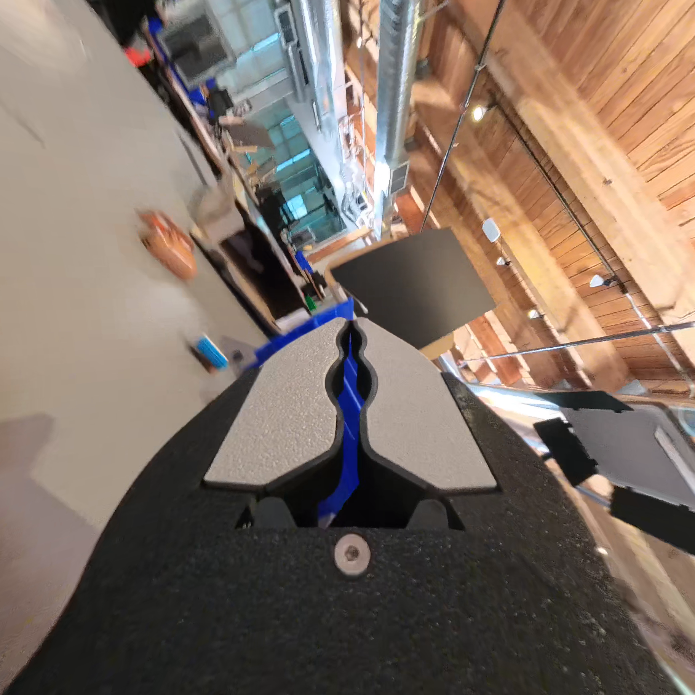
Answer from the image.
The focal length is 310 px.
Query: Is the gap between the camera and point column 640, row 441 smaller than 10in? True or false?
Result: false
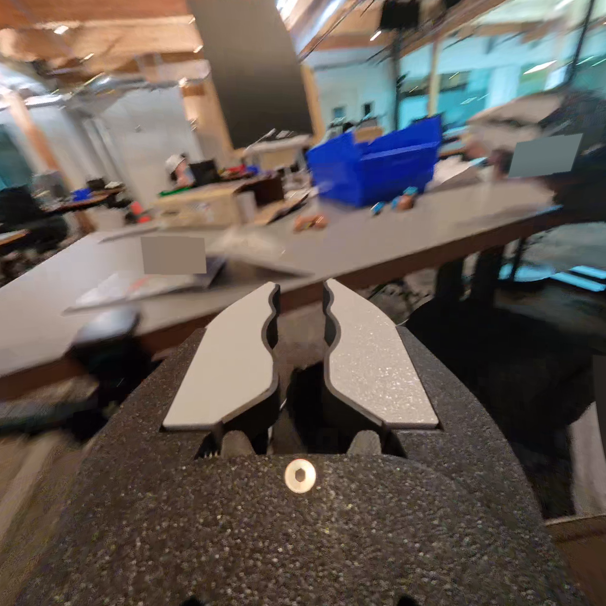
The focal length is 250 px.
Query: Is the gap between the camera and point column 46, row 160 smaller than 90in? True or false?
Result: false
